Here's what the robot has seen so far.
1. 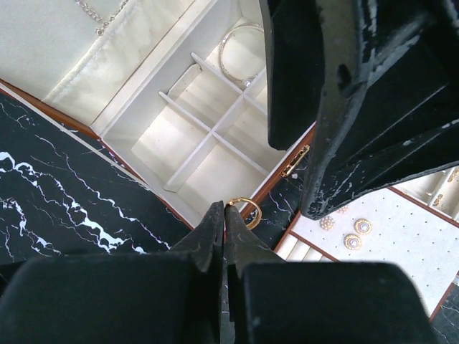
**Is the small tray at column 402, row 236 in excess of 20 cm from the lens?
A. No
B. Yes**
B. Yes

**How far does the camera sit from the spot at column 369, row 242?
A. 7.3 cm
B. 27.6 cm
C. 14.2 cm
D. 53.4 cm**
B. 27.6 cm

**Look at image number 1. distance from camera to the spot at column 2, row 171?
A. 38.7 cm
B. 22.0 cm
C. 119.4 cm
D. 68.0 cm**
A. 38.7 cm

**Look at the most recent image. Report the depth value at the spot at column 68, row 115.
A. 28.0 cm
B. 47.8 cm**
A. 28.0 cm

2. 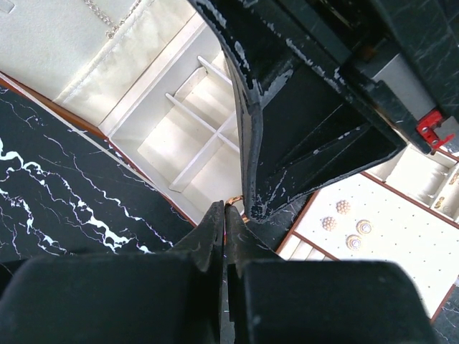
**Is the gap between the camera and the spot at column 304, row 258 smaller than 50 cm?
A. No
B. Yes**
B. Yes

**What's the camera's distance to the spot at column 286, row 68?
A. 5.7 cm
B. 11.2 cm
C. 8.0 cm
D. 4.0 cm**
C. 8.0 cm

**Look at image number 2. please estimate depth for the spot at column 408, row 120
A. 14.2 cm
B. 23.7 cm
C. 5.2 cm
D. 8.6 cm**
D. 8.6 cm

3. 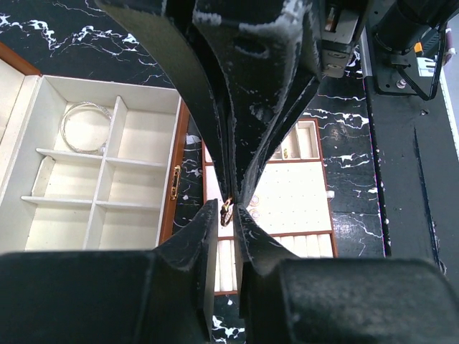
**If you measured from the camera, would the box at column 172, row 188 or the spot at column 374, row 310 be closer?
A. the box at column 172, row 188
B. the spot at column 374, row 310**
B. the spot at column 374, row 310

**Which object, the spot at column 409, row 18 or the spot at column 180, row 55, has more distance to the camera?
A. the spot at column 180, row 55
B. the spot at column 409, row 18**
B. the spot at column 409, row 18

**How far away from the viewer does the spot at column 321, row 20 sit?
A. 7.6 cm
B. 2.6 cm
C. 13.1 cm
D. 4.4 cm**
A. 7.6 cm

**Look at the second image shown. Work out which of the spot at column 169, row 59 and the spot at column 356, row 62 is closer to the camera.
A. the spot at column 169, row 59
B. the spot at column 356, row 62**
B. the spot at column 356, row 62

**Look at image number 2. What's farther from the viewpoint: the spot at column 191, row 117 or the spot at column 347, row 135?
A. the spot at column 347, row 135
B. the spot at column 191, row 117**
B. the spot at column 191, row 117

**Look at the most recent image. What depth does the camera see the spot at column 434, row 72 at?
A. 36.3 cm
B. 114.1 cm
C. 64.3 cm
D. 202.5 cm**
A. 36.3 cm

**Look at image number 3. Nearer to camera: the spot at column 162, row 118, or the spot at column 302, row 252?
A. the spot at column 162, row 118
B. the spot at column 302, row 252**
B. the spot at column 302, row 252

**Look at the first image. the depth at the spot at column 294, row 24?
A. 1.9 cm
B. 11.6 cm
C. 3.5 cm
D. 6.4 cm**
B. 11.6 cm

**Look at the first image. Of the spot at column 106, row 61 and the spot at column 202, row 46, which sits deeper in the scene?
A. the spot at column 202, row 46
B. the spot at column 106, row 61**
A. the spot at column 202, row 46

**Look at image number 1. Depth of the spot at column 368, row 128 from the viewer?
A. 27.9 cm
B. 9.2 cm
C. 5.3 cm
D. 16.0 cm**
B. 9.2 cm

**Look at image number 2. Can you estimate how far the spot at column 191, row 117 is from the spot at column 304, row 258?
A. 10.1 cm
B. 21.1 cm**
B. 21.1 cm

